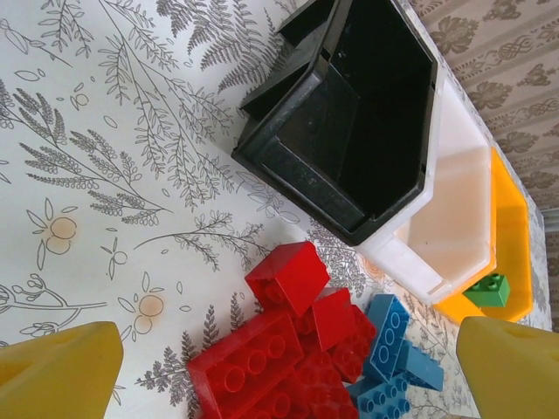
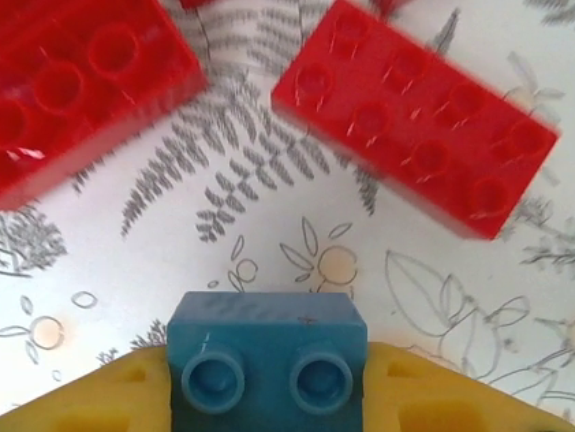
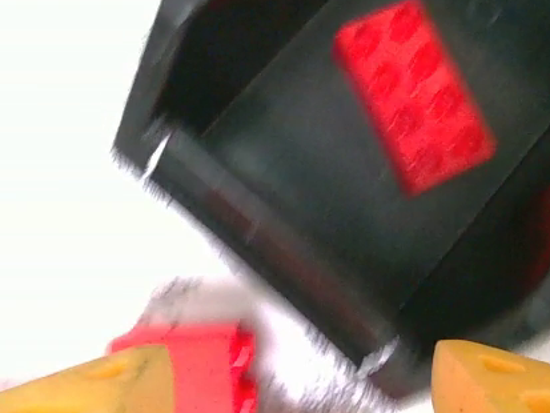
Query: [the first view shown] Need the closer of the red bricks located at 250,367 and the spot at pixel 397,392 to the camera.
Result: The red bricks located at 250,367.
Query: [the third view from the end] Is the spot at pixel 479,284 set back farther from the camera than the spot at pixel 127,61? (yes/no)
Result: Yes.
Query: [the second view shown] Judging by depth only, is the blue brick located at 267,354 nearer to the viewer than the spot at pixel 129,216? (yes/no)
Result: Yes.
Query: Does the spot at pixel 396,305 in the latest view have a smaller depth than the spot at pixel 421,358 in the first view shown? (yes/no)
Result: Yes.
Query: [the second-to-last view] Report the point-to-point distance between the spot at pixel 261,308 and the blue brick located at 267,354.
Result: 1.1 centimetres.
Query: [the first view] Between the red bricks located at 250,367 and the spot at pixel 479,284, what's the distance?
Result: 28.0 centimetres.
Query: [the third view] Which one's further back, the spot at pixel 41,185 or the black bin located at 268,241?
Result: The spot at pixel 41,185.
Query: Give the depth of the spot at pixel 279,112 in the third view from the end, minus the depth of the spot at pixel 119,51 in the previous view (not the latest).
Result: 6.3 centimetres.
